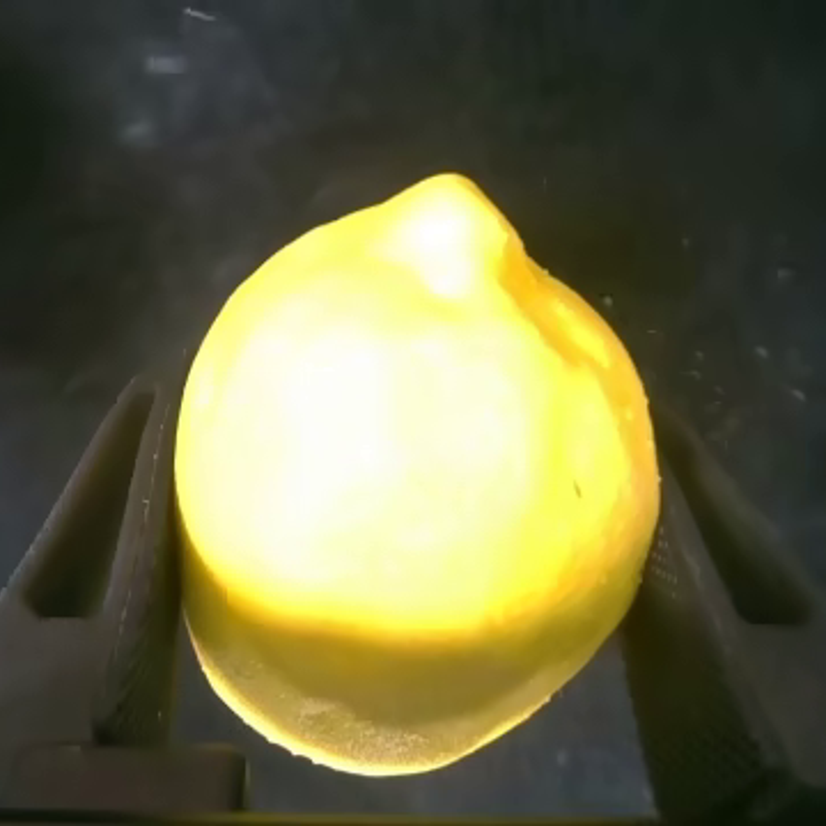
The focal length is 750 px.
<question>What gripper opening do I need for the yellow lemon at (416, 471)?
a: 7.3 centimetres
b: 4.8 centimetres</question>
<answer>a: 7.3 centimetres</answer>
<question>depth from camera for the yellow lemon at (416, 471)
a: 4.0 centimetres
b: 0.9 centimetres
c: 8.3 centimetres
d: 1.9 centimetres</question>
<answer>c: 8.3 centimetres</answer>
